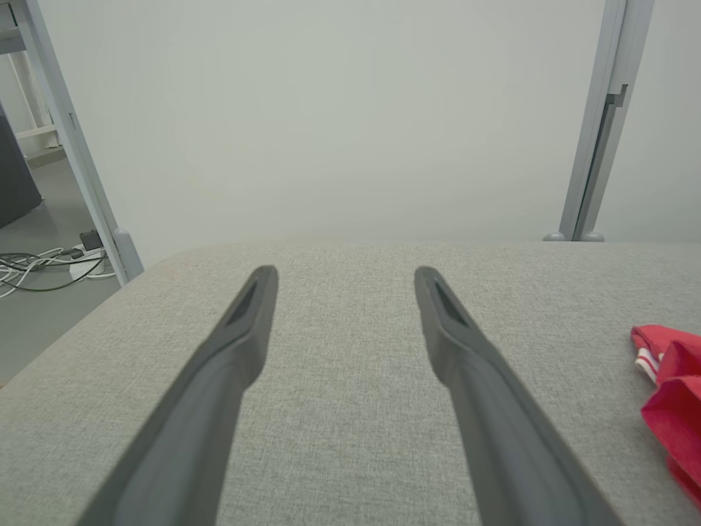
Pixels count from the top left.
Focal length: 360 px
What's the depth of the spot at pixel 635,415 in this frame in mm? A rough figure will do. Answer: Approximately 203 mm.
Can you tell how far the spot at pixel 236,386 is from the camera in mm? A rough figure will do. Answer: The camera is 74 mm from the spot at pixel 236,386.
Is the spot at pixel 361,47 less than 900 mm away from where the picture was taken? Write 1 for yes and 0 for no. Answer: 1
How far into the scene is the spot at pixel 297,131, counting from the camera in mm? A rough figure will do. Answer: 678 mm.
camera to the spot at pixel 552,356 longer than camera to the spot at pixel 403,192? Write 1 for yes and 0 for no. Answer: 0
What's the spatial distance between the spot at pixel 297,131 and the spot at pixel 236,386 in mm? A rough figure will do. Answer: Looks like 668 mm.
